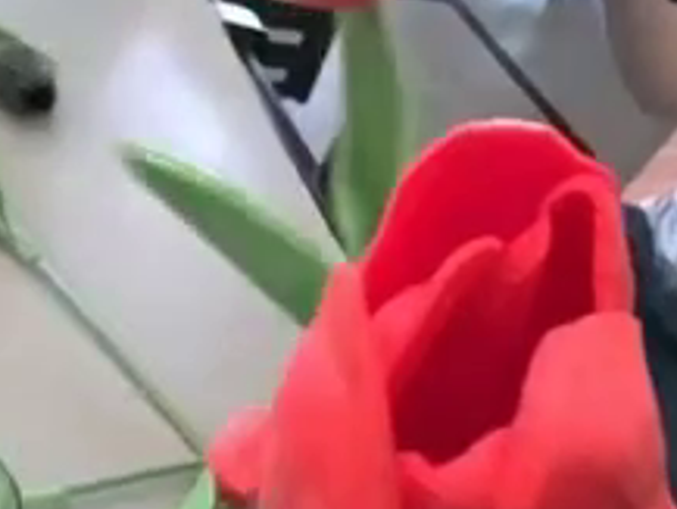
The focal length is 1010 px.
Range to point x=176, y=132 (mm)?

627 millimetres.

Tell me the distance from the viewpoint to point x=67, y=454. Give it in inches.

Somewhere near 16.5 inches.

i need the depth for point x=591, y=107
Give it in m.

Close to 3.207 metres.

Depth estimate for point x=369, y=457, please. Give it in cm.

That's 6.3 centimetres.

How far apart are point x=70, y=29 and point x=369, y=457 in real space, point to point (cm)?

Around 65.2 centimetres.

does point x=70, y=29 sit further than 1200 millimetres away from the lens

No.

